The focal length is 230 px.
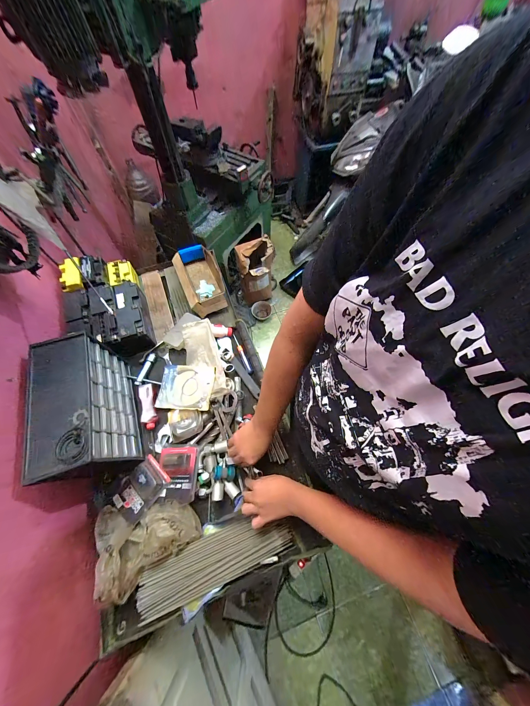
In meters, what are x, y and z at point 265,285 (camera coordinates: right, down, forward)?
(0.003, -0.450, 1.552)

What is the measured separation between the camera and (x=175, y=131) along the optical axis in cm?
112.1

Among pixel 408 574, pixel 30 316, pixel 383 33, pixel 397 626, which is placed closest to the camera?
pixel 408 574

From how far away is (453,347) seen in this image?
0.18 metres

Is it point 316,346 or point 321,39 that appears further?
point 321,39

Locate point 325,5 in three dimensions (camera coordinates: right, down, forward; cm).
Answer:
(27.9, -159.7, 107.4)

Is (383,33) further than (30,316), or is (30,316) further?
(383,33)

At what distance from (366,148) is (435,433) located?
159.7 cm

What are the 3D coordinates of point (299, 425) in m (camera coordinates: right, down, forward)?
(0.062, 0.132, 0.425)

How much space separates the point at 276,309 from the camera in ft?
5.58

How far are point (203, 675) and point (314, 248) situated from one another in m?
2.06

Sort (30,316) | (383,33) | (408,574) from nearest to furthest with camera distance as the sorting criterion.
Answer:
(408,574), (30,316), (383,33)

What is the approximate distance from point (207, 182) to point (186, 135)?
22.7 cm

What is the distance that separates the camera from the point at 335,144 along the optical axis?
146.0 cm

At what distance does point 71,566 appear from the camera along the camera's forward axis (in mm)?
486

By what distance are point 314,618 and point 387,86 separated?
2.69 meters

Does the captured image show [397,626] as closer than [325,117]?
Yes

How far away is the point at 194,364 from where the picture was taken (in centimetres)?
69.1

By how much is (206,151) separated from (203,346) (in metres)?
1.12

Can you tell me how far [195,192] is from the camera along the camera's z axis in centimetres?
122.7

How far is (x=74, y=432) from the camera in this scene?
45.2cm

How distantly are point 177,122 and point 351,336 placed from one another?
4.857ft

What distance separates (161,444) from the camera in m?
0.63
